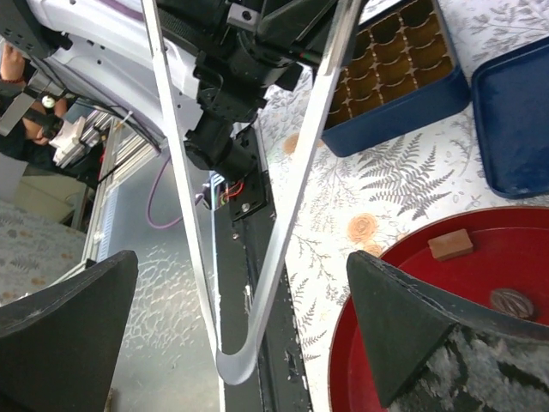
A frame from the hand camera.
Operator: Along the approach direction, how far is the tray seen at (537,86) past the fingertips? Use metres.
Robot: ~0.272m
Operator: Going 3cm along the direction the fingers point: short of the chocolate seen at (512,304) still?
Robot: yes
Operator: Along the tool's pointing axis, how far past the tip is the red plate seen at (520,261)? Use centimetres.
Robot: ~9.4cm
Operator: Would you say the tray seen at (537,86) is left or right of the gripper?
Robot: right
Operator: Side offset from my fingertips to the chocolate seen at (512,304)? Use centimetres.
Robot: right: 22.4cm
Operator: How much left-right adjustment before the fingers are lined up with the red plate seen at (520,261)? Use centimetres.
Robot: right: 24.7cm
